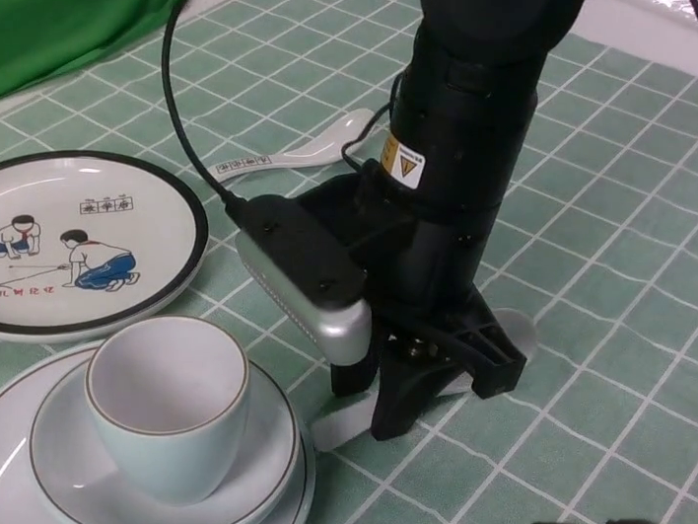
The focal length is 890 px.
- What width must the gripper clear to close on the cup @ <169, 368>?
- Best guess: 6.9 cm.
- For this image, determine the depth of the cartoon plate @ <55, 247>.
- 58.7 cm or so.
- Tell me how far it is between the cup @ <169, 368> and the spoon @ <317, 153>.
- 30.5 cm
- Of the spoon @ <317, 153> and the cup @ <169, 368>, which one is farther from the camera?
- I'd go with the spoon.
